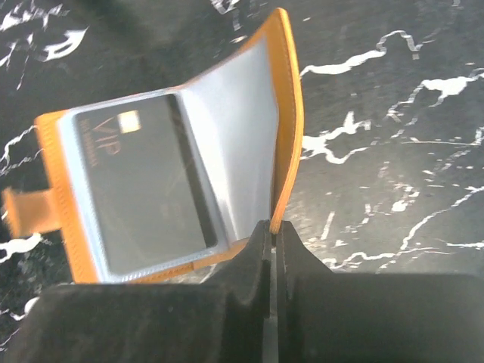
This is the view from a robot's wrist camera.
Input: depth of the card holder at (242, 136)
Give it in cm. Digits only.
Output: 17.0
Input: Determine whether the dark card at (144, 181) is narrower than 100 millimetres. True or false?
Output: true
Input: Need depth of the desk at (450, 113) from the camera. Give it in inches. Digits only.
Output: 8.0
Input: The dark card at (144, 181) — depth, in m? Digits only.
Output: 0.171
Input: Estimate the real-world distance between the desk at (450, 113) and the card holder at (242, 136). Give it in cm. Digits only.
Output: 13.2
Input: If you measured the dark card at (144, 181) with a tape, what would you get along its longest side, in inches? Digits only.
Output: 3.4
